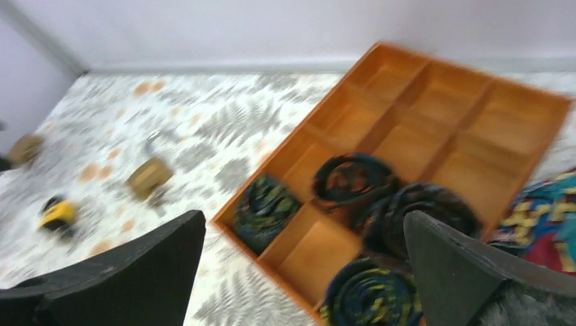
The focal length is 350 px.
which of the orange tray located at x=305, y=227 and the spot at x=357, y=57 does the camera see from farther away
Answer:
the spot at x=357, y=57
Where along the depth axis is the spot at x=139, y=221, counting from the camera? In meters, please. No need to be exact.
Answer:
approx. 0.54 meters
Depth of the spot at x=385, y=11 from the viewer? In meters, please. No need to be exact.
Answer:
approx. 0.49 meters
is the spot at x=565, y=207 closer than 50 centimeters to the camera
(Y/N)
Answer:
Y
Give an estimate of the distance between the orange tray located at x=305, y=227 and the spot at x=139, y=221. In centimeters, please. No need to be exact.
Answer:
approx. 27 centimeters
